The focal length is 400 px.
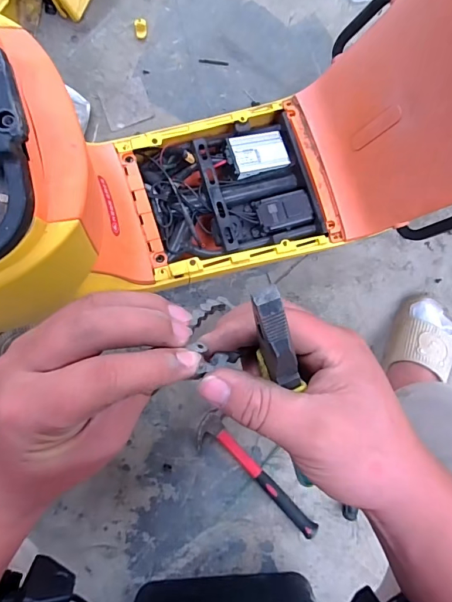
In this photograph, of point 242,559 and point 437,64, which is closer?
point 437,64

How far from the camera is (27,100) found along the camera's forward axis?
322 millimetres

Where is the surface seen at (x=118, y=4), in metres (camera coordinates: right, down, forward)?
(-0.237, -0.654, 0.838)

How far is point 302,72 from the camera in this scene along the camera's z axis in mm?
824

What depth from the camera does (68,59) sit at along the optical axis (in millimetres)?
832

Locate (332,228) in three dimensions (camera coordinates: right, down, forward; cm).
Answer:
(18.4, -12.7, 68.0)

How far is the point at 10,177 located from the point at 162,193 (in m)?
0.37

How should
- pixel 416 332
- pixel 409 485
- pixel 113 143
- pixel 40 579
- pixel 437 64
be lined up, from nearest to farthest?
pixel 409 485, pixel 40 579, pixel 437 64, pixel 113 143, pixel 416 332

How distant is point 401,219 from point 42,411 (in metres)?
0.58

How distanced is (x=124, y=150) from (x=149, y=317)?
50.9 cm

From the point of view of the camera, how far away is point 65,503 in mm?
760

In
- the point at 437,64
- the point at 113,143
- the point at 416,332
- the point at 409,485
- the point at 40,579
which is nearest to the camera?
the point at 409,485

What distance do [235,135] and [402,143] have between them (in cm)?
27.6

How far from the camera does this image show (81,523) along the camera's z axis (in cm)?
76.3

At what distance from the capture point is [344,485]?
7.98 inches

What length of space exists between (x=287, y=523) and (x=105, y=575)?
0.33 metres

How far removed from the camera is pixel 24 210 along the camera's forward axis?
291mm

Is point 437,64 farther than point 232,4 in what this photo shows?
No

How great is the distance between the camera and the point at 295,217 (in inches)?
26.97

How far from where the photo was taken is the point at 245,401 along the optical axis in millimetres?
204

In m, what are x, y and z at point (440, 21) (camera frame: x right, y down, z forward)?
(0.252, -0.329, 0.435)

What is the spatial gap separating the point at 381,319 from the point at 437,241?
0.20 m

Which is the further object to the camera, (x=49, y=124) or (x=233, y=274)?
(x=233, y=274)
